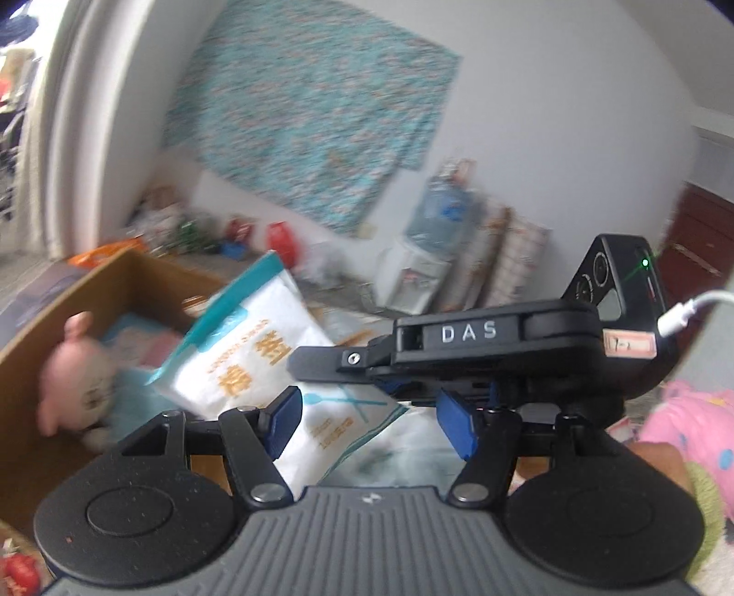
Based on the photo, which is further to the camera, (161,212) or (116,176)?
(161,212)

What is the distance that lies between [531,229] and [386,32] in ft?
4.404

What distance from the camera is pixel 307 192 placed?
173.8 cm

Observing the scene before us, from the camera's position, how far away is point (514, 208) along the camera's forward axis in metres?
1.837

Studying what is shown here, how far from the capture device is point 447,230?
1749 millimetres

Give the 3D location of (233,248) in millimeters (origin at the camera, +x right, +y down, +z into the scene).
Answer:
(-716, -347, 1685)

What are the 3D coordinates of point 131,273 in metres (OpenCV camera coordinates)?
(-0.310, -0.054, 0.369)

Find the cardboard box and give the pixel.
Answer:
(55,311)

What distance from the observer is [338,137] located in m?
1.616

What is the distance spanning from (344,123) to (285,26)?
25.50 inches

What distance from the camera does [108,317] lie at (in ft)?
1.093

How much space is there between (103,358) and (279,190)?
64.14 inches

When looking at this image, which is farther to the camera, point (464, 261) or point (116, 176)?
point (464, 261)

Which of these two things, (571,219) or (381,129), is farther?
(571,219)

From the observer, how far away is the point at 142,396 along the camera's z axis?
28.0 centimetres

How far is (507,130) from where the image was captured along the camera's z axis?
1.632 m

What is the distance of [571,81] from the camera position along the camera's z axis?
1.465m

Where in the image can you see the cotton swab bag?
(257, 353)

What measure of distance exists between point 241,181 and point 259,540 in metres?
1.867
